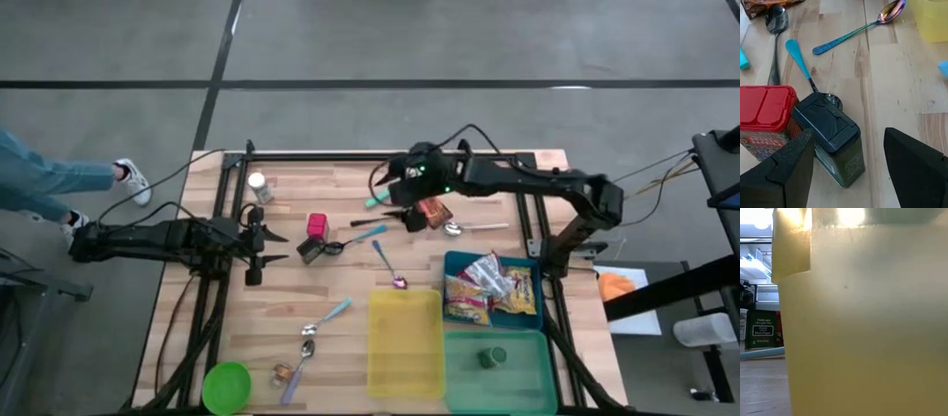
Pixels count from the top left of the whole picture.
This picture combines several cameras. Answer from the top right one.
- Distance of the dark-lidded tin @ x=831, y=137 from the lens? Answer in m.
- Maybe 0.159 meters.
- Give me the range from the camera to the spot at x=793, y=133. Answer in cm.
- 19.3 centimeters from the camera.
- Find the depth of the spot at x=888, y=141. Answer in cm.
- 9.9 centimeters from the camera.
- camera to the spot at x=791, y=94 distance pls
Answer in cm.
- The camera is 19.2 centimeters from the spot at x=791, y=94.
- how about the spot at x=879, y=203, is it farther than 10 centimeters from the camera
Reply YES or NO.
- YES
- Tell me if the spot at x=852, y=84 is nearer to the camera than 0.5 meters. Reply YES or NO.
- YES
